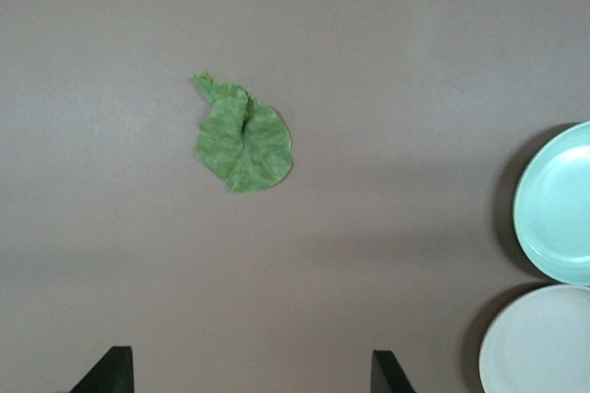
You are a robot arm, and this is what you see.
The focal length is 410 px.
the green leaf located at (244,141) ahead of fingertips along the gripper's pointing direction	12.6 inches
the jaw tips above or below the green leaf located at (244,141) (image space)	Below
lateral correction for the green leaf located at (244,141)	Left
